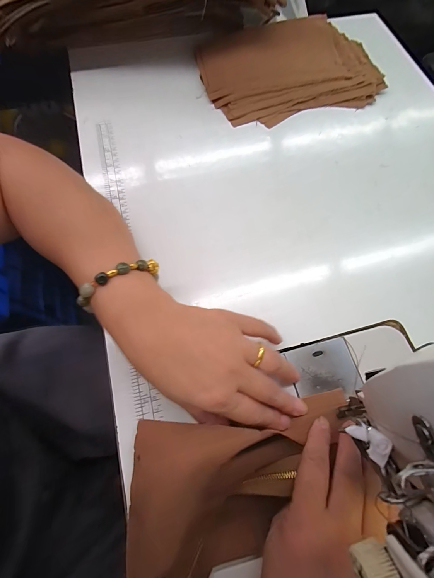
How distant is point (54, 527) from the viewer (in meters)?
0.327

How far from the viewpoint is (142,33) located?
40.6 cm

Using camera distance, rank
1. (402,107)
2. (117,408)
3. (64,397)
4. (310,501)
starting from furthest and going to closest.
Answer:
1. (402,107)
2. (64,397)
3. (117,408)
4. (310,501)

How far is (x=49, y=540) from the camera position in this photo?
0.319 m

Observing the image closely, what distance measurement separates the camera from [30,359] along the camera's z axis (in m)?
0.345

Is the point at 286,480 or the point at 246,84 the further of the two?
the point at 246,84

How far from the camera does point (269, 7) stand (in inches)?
15.37

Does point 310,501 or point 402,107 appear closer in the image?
point 310,501

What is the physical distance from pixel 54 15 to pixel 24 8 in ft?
0.107

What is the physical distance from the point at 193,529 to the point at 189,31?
2.091 feet

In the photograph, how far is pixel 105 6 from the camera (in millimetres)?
346

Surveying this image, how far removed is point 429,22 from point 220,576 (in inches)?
80.99

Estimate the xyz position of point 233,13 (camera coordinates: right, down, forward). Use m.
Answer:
(0.025, -0.424, 0.408)

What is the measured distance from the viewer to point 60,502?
0.340 meters

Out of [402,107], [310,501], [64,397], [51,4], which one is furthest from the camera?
[402,107]

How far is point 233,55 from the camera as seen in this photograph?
385 mm

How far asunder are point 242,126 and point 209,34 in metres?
0.206

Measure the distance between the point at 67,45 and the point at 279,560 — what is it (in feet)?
2.066

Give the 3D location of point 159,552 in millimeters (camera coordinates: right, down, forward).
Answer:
(-43, 200, 201)

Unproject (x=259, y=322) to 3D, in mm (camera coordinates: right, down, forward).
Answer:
(37, 29, 233)

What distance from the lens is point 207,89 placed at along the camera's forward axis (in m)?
0.385

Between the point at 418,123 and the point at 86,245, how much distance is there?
18.82 inches

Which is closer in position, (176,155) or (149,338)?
(149,338)
